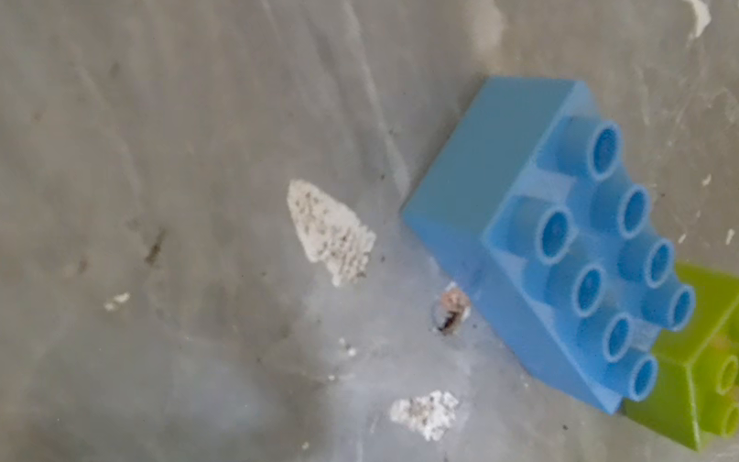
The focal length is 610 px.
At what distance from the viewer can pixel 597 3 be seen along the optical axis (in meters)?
0.141

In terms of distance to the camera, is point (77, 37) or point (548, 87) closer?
point (77, 37)

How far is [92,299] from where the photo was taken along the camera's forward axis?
79mm

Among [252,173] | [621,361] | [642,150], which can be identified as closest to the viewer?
[252,173]

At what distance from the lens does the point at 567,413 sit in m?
0.169

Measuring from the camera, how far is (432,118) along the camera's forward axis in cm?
11.6

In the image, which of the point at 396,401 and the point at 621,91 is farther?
the point at 621,91

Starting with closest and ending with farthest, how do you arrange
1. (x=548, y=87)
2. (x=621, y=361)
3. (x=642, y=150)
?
(x=548, y=87) → (x=621, y=361) → (x=642, y=150)

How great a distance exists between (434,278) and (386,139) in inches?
1.17

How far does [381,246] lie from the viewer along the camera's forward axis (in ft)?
0.373

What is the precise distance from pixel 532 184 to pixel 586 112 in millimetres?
16

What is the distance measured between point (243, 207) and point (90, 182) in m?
0.024

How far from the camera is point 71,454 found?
81 millimetres

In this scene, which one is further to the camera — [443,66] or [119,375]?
[443,66]

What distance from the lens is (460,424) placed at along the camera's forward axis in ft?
0.459

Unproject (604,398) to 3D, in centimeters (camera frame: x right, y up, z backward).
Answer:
(4.7, -3.3, -13.9)

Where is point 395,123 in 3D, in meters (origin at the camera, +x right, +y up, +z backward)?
(0.003, 0.018, -0.110)

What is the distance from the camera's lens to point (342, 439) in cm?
11.7

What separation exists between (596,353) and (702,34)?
3.56 inches

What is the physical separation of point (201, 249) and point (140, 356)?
0.056 ft

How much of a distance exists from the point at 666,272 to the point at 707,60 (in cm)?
7.1

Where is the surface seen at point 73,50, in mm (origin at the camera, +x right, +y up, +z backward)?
(-37, 21, -71)

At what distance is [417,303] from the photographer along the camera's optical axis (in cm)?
12.3
